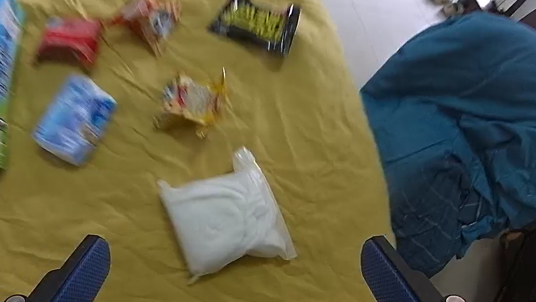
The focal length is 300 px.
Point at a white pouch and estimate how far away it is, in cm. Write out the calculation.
Position in the image: (228, 220)
Endpoints: (176, 237), (275, 200)
Size in pixels = sqrt((275 - 176)^2 + (237 - 200)^2) = 106 px
Physical size ≈ 10.5 cm
Distance = focal length * physical size / size in pixels = 300 * 10.5 / 106 = 29.7 cm
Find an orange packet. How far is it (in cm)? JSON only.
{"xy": [150, 16], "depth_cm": 35.0}
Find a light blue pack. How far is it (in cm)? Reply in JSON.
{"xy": [73, 120], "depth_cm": 32.1}
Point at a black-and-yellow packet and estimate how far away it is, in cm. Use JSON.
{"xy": [255, 23], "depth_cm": 37.9}
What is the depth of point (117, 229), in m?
0.309
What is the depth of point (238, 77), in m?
0.372
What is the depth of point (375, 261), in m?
0.104
